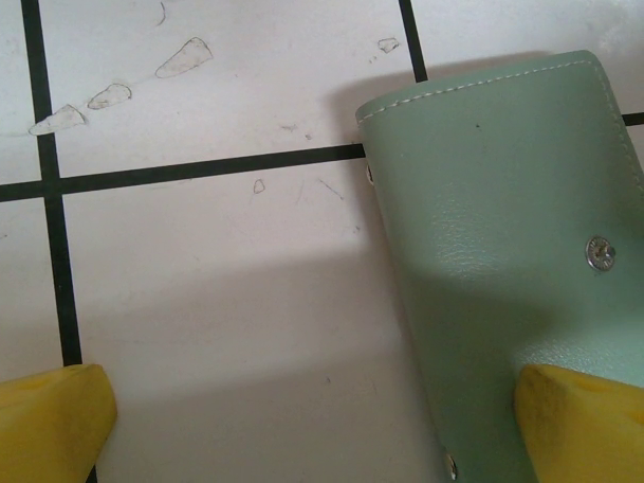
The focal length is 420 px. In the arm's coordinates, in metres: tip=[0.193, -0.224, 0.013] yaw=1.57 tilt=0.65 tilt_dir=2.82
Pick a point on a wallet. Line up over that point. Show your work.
Wallet: at (507, 170)
Where the gripper would land: (301, 376)
Offset right in the picture ≈ 0.046 m
Offset up in the picture ≈ 0.049 m
Picture right, in the arm's axes = (cos(yaw), sin(yaw)) = (cos(1.57), sin(1.57)) = (0.001, 1.000)
Picture up, in the arm's axes = (-sin(yaw), cos(yaw)) = (-1.000, 0.001)
Move = offset right × picture right + offset up × picture up = 0.046 × (0.001, 1.000) + 0.049 × (-1.000, 0.001) = (-0.049, 0.046) m
Goal = tip + move = (0.193, -0.224) + (-0.049, 0.046) = (0.144, -0.178) m
Length of the move = √((-0.049)² + 0.046²) = 0.067 m
Lined up before moving (within 0.02 m)? 0.067 ≥ 0.02, so no
